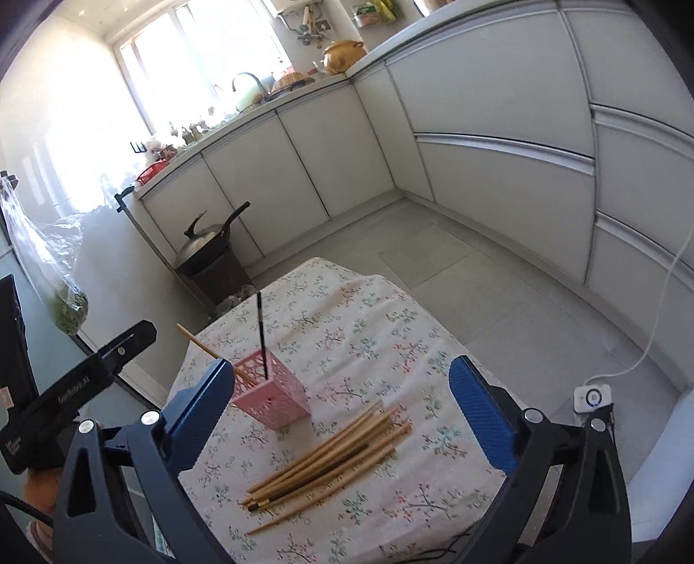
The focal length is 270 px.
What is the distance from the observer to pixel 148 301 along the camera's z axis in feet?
2.749

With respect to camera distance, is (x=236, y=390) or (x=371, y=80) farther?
(x=371, y=80)

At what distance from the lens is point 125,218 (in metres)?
0.854

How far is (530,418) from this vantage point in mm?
61

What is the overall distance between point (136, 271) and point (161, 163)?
0.684m

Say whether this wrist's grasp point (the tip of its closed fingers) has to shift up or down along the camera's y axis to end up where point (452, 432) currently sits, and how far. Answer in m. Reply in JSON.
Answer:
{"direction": "down", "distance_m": 0.132}

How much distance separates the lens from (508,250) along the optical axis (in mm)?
799

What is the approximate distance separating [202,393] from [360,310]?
41.2cm

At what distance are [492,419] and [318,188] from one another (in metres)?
1.331

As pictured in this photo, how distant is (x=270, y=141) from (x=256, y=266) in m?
0.658

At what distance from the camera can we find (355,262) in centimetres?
113.9

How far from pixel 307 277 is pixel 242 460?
434 mm

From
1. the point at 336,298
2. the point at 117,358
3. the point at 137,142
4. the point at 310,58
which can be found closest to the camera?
the point at 117,358

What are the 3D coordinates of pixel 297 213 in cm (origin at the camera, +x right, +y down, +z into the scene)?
(-22.9, -37.2, 131.4)

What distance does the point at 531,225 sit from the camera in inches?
22.53

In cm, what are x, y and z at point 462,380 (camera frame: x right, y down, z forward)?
(4.8, 3.7, 9.5)

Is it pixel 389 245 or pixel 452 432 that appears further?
pixel 389 245

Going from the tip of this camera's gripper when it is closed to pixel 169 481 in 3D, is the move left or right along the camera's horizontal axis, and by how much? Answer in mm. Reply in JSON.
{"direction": "left", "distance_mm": 43}

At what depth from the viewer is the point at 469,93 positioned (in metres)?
0.491

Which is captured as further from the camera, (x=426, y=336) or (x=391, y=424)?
(x=426, y=336)

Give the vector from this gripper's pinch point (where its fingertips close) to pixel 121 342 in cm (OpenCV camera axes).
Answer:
(-14.2, -0.1, -0.5)

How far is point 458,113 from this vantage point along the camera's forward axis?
58.8 centimetres

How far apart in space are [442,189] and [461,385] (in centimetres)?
100.7

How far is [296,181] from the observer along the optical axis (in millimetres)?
1222

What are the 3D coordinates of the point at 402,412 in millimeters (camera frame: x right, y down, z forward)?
(76, 160, 307)

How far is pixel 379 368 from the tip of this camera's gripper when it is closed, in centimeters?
26.4

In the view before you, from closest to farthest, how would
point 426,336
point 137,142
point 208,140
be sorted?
1. point 426,336
2. point 208,140
3. point 137,142
